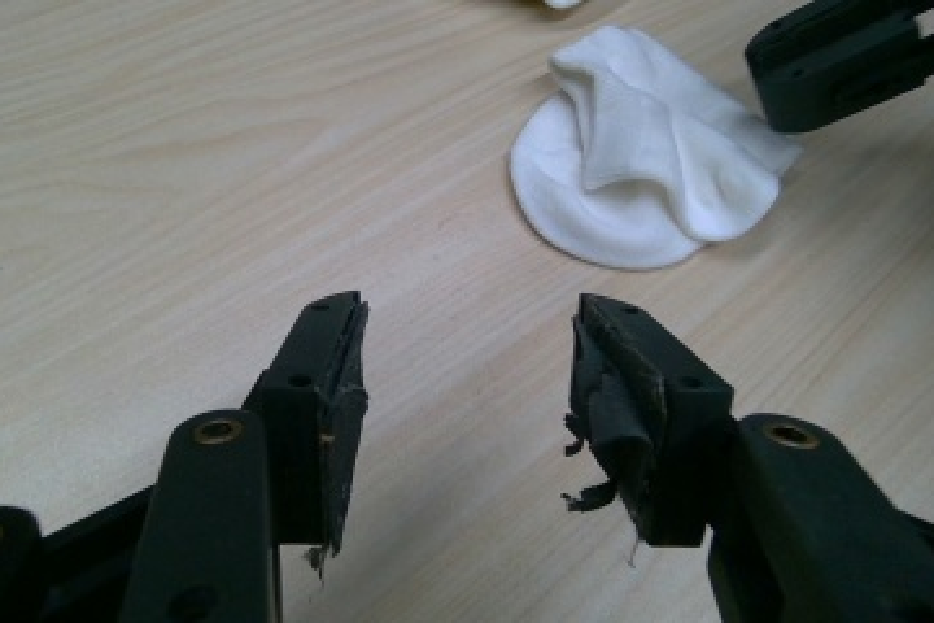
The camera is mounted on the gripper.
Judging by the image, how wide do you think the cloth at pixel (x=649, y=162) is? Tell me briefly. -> The real width of the cloth at pixel (x=649, y=162) is roughly 8.2cm.
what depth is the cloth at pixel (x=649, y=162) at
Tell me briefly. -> From the lens, the cloth at pixel (x=649, y=162) is about 17.9cm away.
